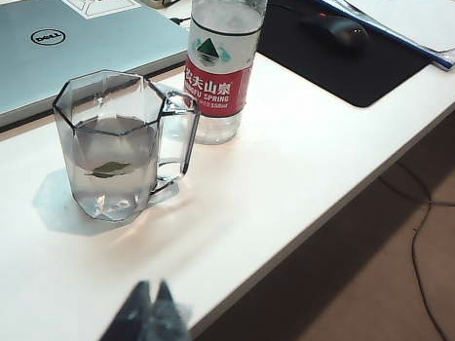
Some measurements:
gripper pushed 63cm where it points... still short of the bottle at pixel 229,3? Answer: no
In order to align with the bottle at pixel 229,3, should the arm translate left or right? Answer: right
